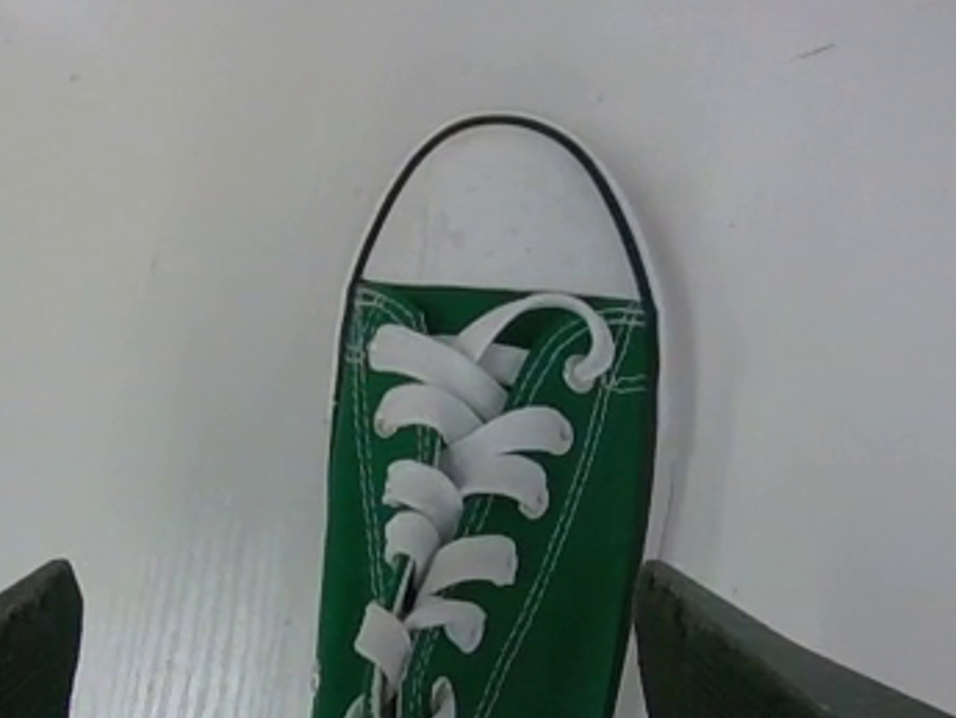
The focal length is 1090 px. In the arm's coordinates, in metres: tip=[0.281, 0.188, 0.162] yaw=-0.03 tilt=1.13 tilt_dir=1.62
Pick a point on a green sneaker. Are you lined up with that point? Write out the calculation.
Green sneaker: pixel (491, 453)
Spot straight below the gripper: (421, 629)
Gap right in the image ≈ 0.015 m
Gap up in the image ≈ 0.041 m
Image right, in the arm's axes = (cos(yaw), sin(yaw)) = (cos(-0.03), sin(-0.03)) = (1.000, -0.030)
Image up, in the arm's axes = (-sin(yaw), cos(yaw)) = (0.030, 1.000)
Move = gap right × image right + gap up × image up = 0.015 × (1.000, -0.030) + 0.041 × (0.030, 1.000) = (0.016, 0.041) m
Goal = tip + move = (0.281, 0.188) + (0.016, 0.041) = (0.297, 0.229) m
Length of the move = √(0.016² + 0.041²) = 0.044 m
Lined up (within 0.02 m)? 0.044 ≥ 0.02, so no
